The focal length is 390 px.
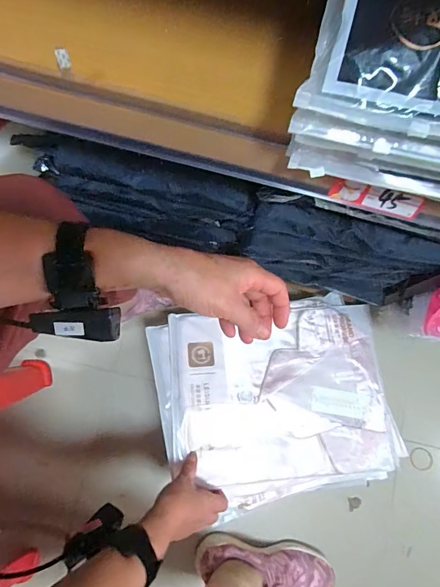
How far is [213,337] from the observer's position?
2.105 feet

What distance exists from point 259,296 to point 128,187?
0.806 ft

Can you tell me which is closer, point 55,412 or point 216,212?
point 216,212

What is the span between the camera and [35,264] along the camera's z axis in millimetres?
299

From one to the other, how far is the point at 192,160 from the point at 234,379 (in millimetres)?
361

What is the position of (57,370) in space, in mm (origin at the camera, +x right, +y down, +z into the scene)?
(-330, 157, 792)

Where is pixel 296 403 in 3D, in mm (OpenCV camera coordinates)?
(122, 176, 623)

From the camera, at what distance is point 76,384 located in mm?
794

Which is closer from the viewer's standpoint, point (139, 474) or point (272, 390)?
point (272, 390)

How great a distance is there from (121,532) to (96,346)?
16.57 inches

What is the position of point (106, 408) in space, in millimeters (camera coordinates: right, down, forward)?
(-231, 233, 793)

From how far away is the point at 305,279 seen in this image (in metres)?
0.641

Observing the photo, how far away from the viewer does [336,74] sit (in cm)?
25.2

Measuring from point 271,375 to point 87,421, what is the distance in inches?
15.93

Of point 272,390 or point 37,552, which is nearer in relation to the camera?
point 272,390

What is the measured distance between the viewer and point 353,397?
63.7cm

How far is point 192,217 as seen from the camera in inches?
21.03

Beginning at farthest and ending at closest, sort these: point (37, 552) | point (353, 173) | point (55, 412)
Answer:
point (55, 412)
point (37, 552)
point (353, 173)

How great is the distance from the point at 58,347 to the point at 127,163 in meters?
0.472

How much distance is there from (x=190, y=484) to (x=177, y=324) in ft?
0.788

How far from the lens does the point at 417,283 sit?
1.875 ft

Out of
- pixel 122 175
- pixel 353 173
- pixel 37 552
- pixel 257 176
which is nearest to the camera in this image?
pixel 353 173

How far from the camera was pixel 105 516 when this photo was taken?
0.460 meters
